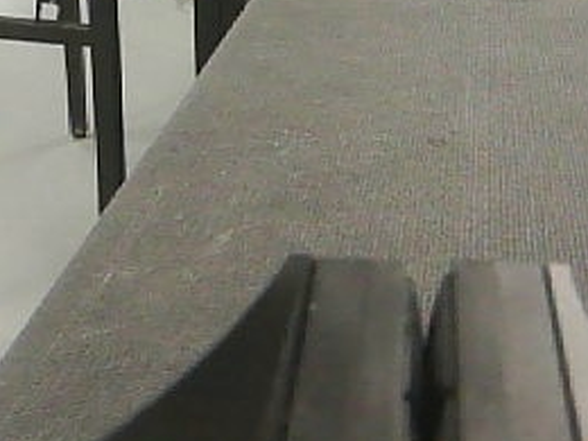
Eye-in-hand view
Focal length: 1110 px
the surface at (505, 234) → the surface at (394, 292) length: 342 mm
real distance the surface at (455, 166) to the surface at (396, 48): 160 mm
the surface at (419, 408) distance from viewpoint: 94 mm
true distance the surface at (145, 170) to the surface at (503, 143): 163 mm
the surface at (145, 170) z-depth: 494 mm
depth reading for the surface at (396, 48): 634 mm
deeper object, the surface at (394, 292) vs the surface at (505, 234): the surface at (505, 234)
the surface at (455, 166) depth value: 493 mm
